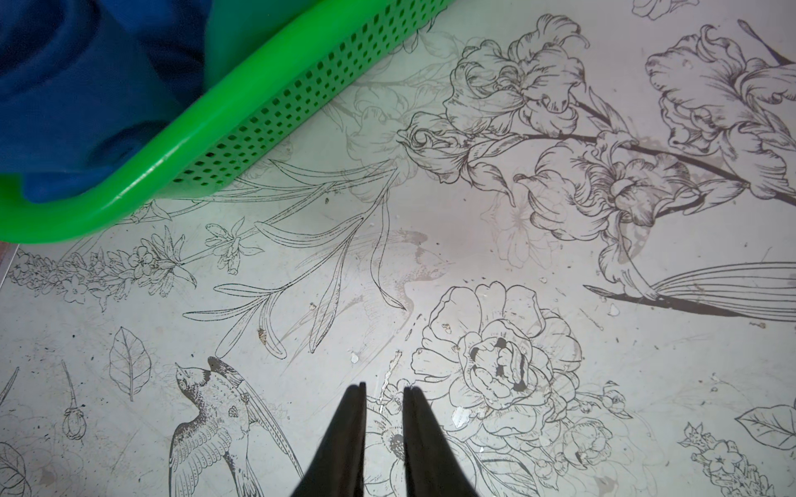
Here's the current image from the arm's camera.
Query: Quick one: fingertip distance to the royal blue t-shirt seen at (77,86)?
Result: Approximately 12.5 centimetres.
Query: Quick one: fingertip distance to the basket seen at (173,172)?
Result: Approximately 11.7 centimetres.
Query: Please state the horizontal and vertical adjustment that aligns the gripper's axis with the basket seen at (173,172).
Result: Left by 8.6 centimetres, then up by 6.1 centimetres.
